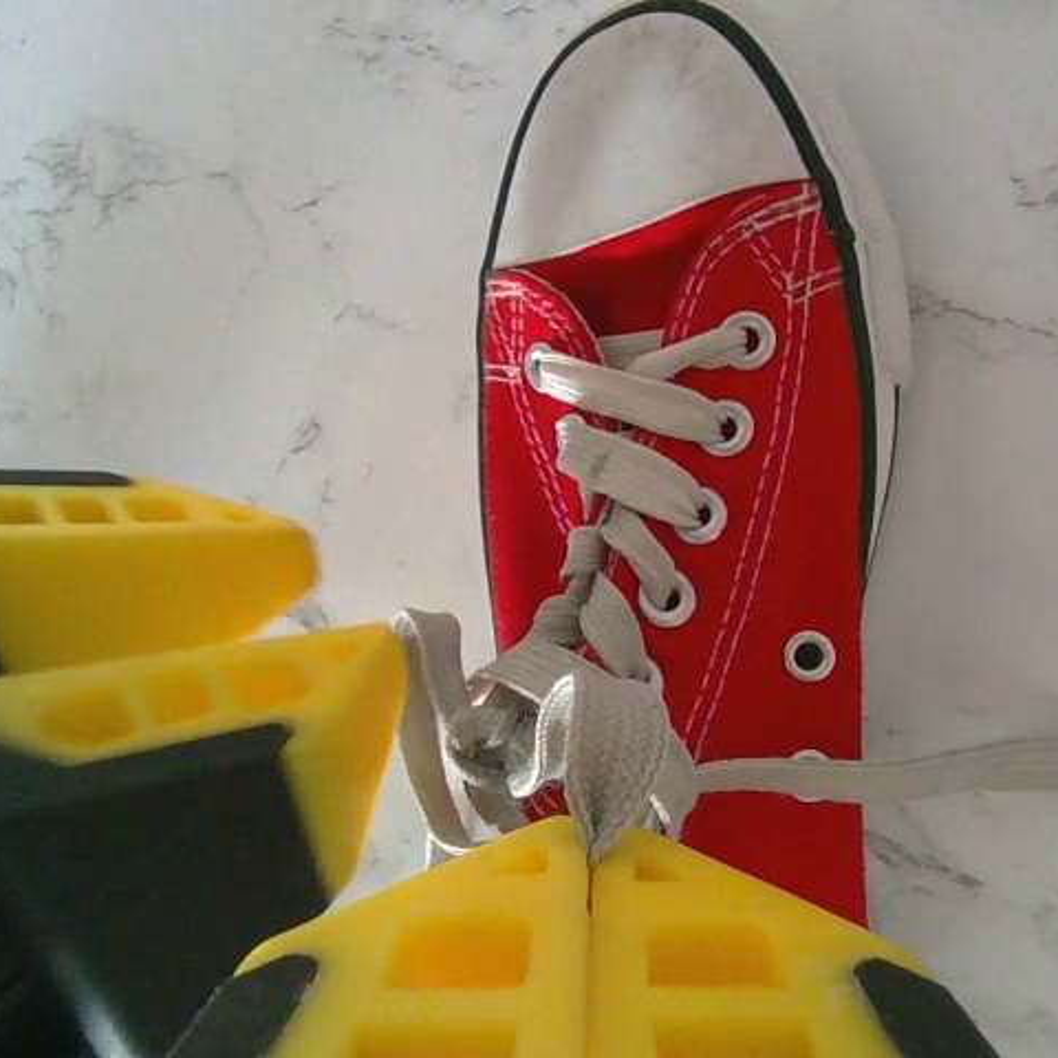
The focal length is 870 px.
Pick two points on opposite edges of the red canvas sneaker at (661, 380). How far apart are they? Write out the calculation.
True size ≈ 8.4 cm
Opposite edges: (483, 380), (902, 380)
Size in pixels = 902 - 483 = 419 px
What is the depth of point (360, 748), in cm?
12.3
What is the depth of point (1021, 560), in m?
0.161
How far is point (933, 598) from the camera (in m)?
0.168
